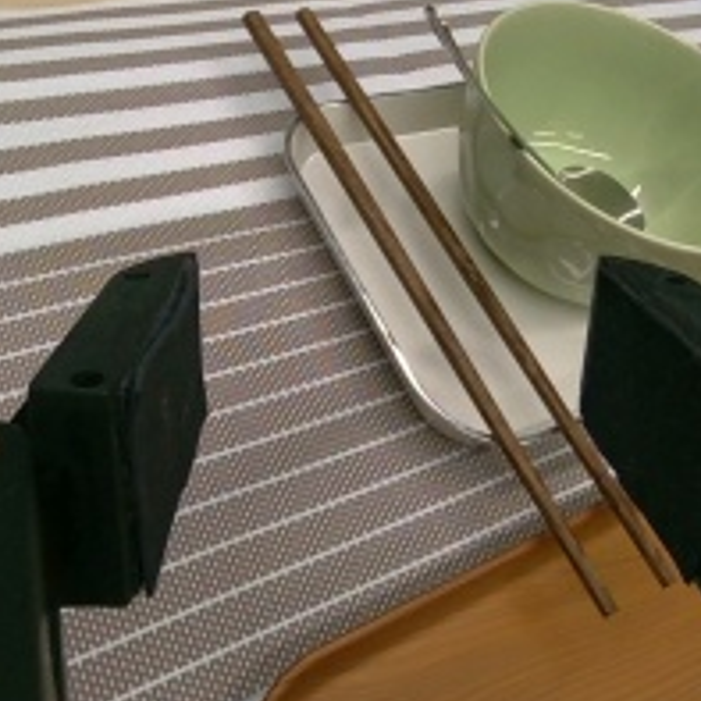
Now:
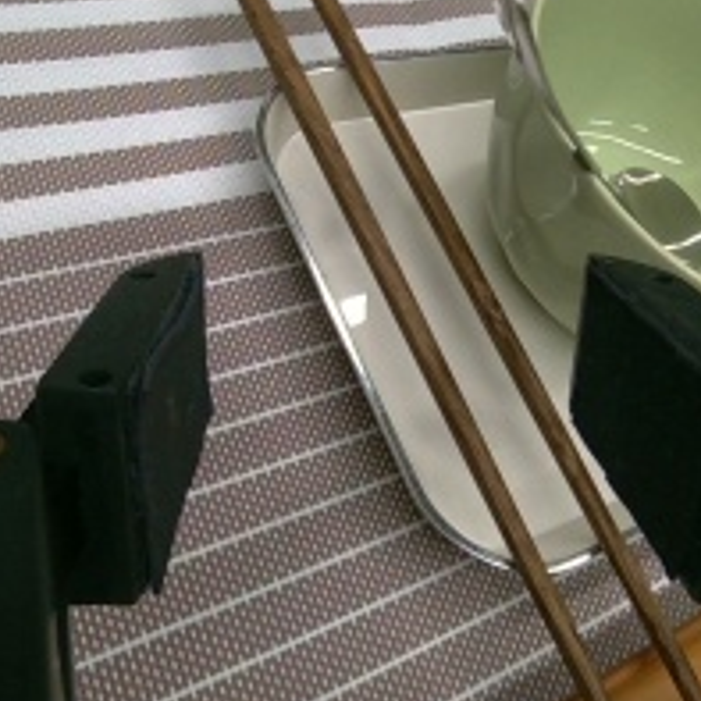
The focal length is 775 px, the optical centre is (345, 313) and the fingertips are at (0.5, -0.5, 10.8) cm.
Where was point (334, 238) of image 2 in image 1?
[349, 226]
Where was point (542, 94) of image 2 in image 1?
[487, 101]
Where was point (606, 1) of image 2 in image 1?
[537, 43]
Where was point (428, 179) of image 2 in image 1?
[419, 183]
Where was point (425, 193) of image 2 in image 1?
[417, 193]
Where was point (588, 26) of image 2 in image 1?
[527, 63]
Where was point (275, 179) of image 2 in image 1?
[302, 185]
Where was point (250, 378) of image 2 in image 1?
[289, 326]
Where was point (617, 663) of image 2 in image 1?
[578, 512]
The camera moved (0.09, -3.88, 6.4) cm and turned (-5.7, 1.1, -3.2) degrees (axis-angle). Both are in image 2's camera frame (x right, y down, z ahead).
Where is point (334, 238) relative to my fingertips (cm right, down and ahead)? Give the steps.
Match in image 1: (349, 226)
Lens distortion: small
With the camera's turn undone = (349, 226) rotated by (5.7, -1.1, 3.2) degrees = (341, 147)
Shift in y = 147 - 238 = -91 px
Pixels from centre = 147 - 313 = -166 px
Depth = (focal length * move down - pixels from centre * move ahead) / shift = (775 * (-3.88) - (-166) * 6.4) / (-91) = (-3007 - (-1062.4)) / (-91) = -1944.6 / (-91) = 21.4 cm
Right of the camera = (x - centre x) * depth / focal length = (334 - 345) * 21.4 / 775 = -0.3 cm
Down from the camera = (y - centre y) * depth / focal length = (238 - 313) * 21.4 / 775 = -2.1 cm
From the fingertips = (right, down, depth) - fingertips = (-0.3, -2.1, 21.4) - (0.5, -0.5, 10.8) = (-0.8, -1.6, 10.6) cm
If I closed now, would that point be between the fingertips? no
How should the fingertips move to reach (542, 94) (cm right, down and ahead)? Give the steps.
Match in image 1: (487, 101)
Lens distortion: small
With the camera's turn undone = (487, 101) rotated by (5.7, -1.1, 3.2) degrees = (490, 25)
Shift in y = 25 - 94 = -69 px
Pixels from centre = 25 - 313 = -288 px
Depth = (focal length * move down - pixels from centre * move ahead) / shift = (775 * (-3.88) - (-288) * 6.4) / (-69) = (-3007 - (-1843.2)) / (-69) = -1163.8 / (-69) = 16.9 cm
Right of the camera = (x - centre x) * depth / focal length = (542 - 345) * 16.9 / 775 = 4.3 cm
Down from the camera = (y - centre y) * depth / focal length = (94 - 313) * 16.9 / 775 = -4.8 cm
From the fingertips = (right, down, depth) - fingertips = (4.3, -4.8, 16.9) - (0.5, -0.5, 10.8) = (3.8, -4.3, 6.1) cm
If I closed now, would that point be between the fingertips? no
